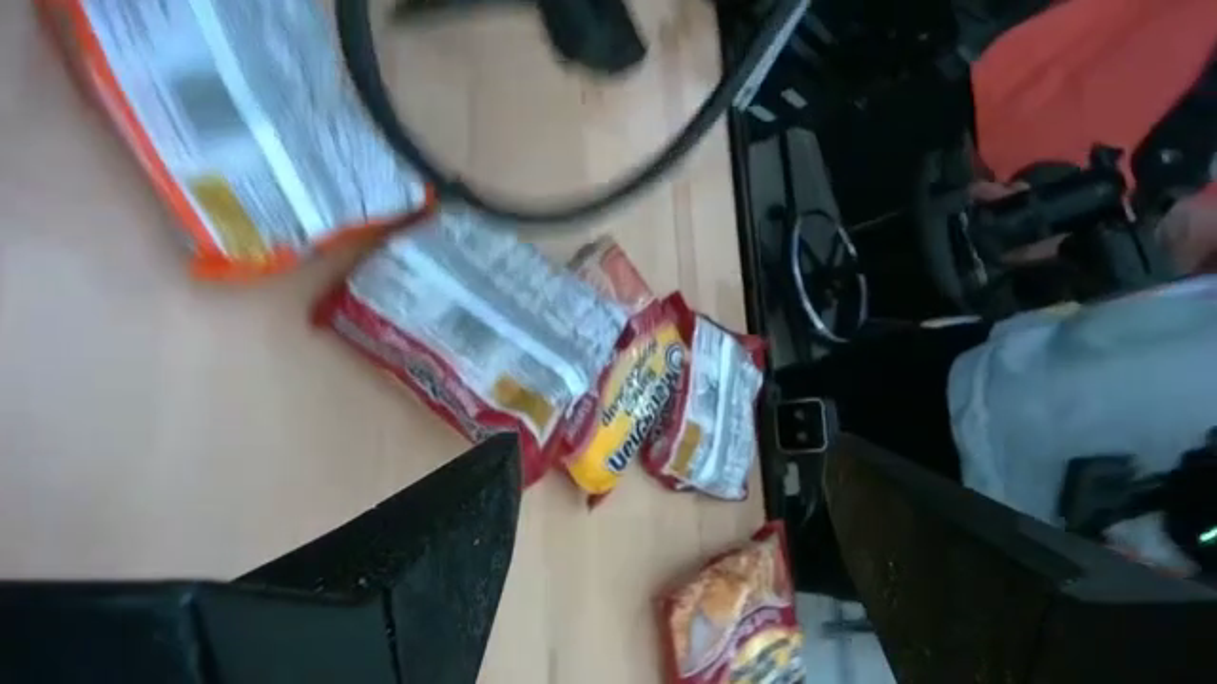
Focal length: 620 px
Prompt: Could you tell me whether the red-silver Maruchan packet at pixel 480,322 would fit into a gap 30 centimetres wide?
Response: yes

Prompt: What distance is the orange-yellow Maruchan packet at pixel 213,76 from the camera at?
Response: 24.1 centimetres

